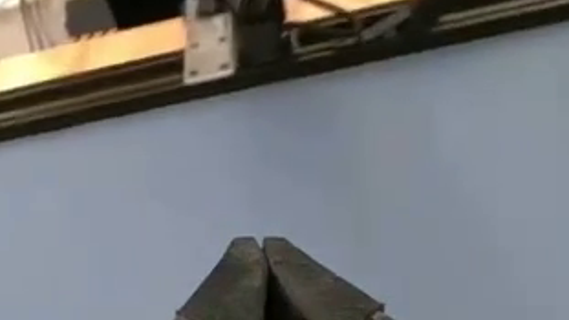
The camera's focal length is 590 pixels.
1. depth check: the spot at pixel x=156, y=202 beyond the spot at pixel x=324, y=35? Reply YES or NO.
NO
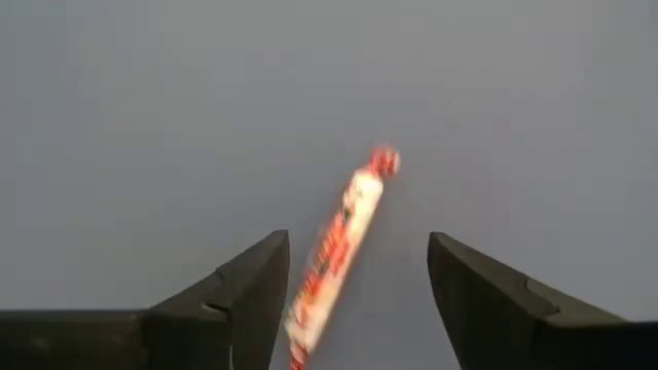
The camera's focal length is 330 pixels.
2. depth check: the spot at pixel x=7, y=99 beyond the spot at pixel x=255, y=343? Reply YES or NO.
YES
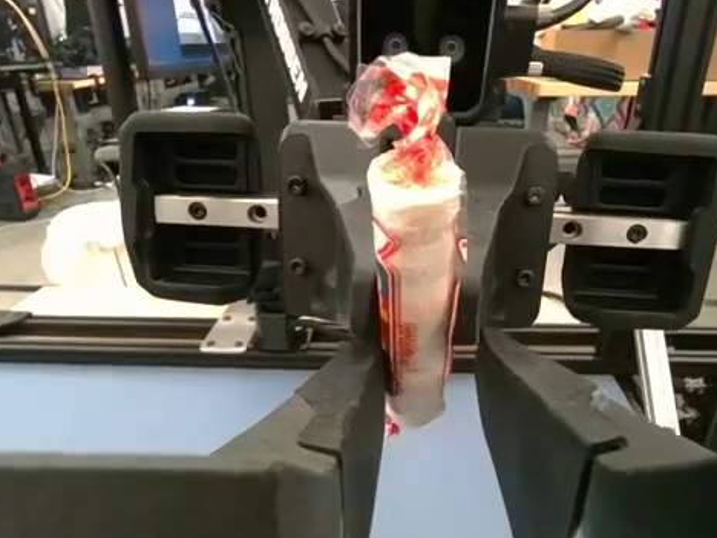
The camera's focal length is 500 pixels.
3. depth check: the spot at pixel x=630, y=45 beyond the spot at pixel x=514, y=163? Reply YES or NO.
YES
